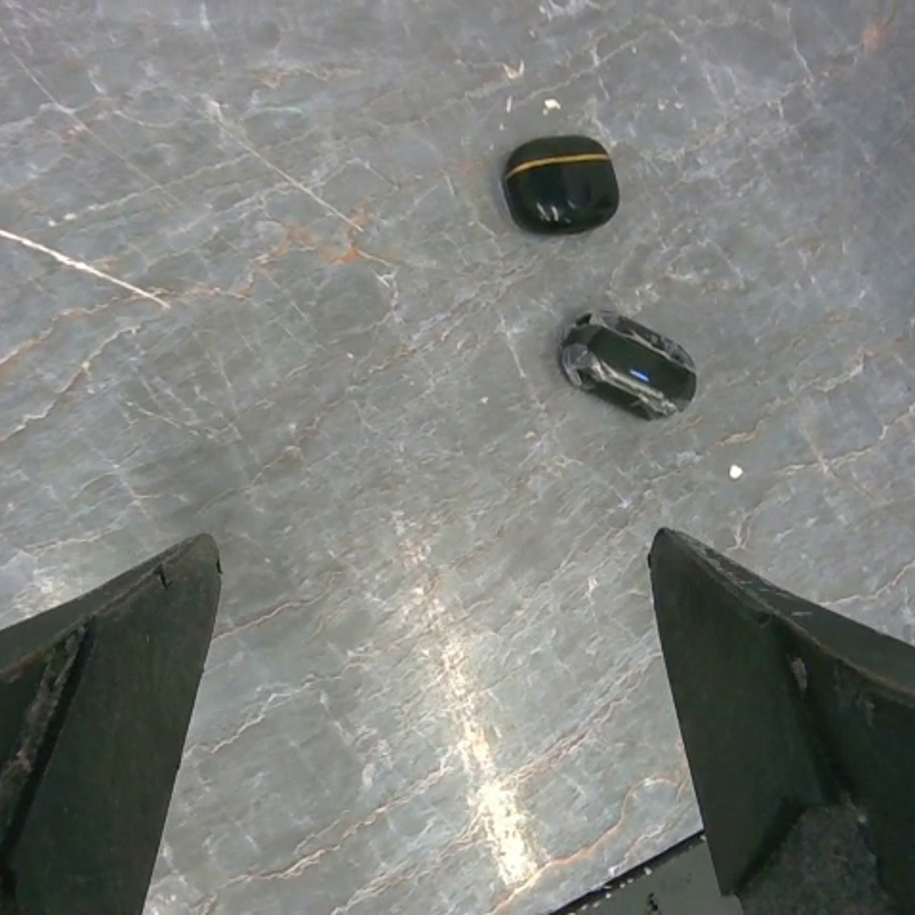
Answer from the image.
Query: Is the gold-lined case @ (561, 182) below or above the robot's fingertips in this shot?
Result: above
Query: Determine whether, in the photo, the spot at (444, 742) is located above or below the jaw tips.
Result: below
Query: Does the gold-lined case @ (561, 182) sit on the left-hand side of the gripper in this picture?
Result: no
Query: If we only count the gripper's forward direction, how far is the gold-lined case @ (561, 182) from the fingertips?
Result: 9.0 inches
